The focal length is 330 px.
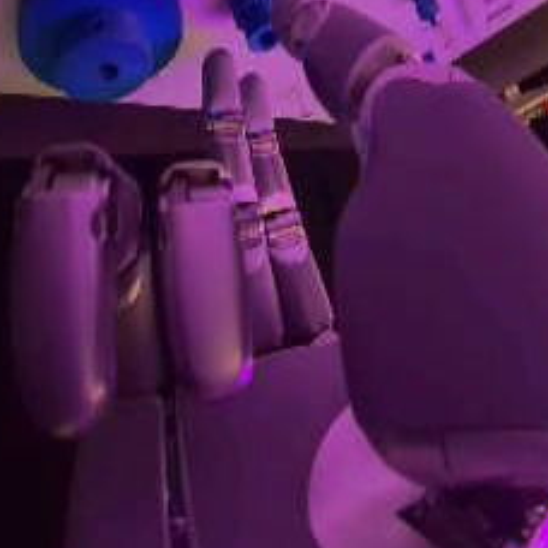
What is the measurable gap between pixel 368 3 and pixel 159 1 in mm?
114

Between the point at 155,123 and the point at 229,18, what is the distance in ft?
0.335

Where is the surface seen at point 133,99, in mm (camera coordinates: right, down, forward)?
(-81, -71, 161)

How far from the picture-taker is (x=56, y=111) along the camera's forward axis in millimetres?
150

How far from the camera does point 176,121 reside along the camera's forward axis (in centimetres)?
21.2

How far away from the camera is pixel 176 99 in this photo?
0.177 meters

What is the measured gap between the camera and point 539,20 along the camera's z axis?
21.6 centimetres

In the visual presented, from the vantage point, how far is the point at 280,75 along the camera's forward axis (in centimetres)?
18.5

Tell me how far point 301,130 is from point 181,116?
14.9 cm

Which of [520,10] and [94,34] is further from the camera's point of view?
[520,10]

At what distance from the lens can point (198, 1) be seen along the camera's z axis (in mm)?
108

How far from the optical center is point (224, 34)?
133 millimetres

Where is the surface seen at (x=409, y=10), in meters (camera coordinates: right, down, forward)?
(0.081, -0.126, 0.154)

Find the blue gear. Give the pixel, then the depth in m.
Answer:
(102,18), 0.080 m

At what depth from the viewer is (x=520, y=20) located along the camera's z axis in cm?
20.6
